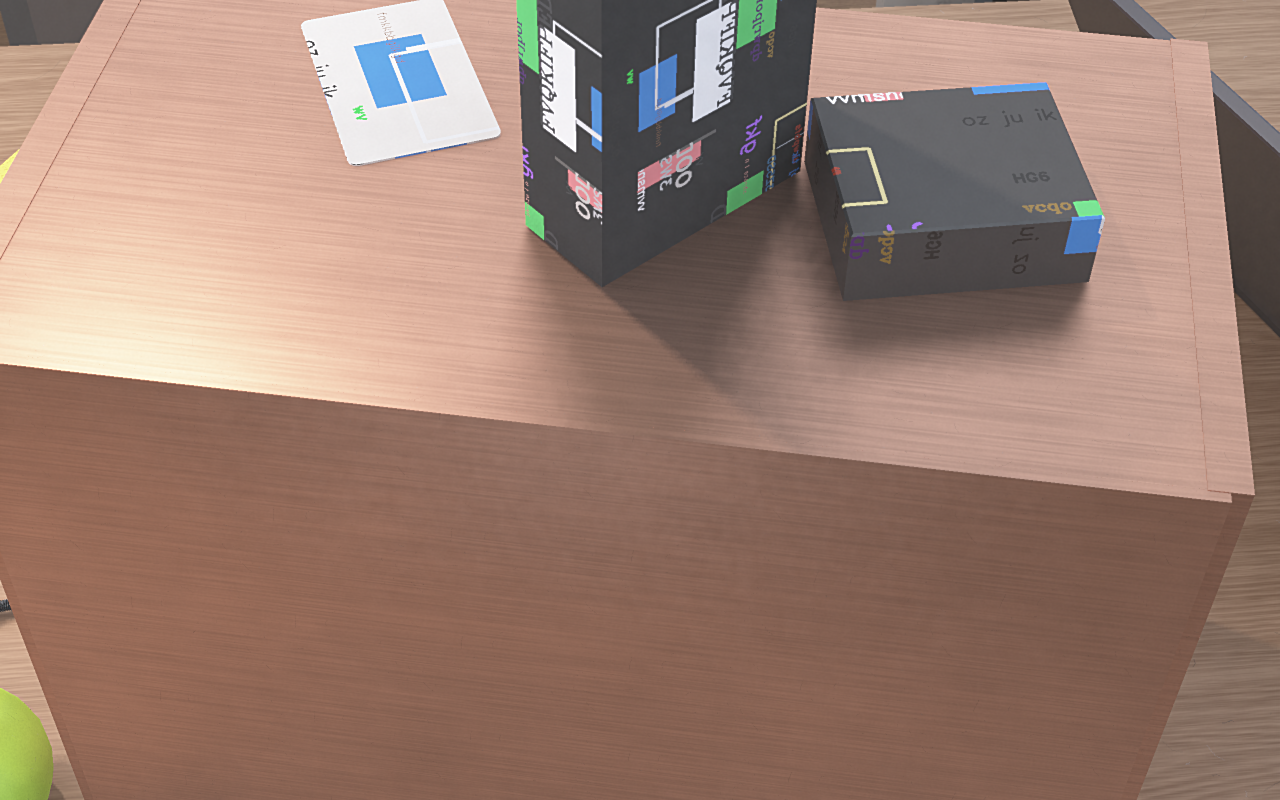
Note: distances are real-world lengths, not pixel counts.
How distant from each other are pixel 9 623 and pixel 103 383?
35.9 centimetres

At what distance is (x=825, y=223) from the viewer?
2.046ft

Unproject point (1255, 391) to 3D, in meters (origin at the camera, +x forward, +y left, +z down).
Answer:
(1.011, -0.327, -0.005)

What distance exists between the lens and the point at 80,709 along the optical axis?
0.726 m

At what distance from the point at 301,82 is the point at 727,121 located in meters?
0.169

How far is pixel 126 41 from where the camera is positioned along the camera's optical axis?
0.695 meters

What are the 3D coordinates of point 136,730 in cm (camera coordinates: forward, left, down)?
(73.1, 19.4, 12.7)

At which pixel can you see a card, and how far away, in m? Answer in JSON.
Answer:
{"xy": [398, 81], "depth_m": 0.679}

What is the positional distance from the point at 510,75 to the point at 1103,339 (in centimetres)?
23.3

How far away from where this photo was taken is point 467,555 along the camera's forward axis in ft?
2.038

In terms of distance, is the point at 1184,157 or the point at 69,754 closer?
the point at 1184,157

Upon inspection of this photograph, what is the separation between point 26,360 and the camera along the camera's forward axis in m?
0.584

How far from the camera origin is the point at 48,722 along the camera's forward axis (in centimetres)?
86.1

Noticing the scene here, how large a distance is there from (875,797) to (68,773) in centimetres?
37.1

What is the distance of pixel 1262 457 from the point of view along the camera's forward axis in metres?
0.979

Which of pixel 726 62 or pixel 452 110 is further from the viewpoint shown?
pixel 452 110

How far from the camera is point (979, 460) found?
0.562 m
